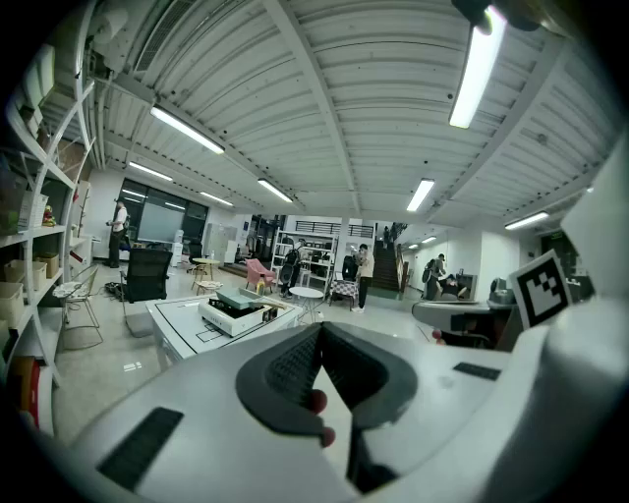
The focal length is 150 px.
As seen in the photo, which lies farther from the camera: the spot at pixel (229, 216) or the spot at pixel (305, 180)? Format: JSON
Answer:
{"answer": "spot at pixel (229, 216)"}
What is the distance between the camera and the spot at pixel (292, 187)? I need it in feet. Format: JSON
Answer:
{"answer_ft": 11.9}
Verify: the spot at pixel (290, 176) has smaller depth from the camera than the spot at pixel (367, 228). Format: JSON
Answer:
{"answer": true}
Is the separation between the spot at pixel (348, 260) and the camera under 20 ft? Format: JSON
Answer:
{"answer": true}
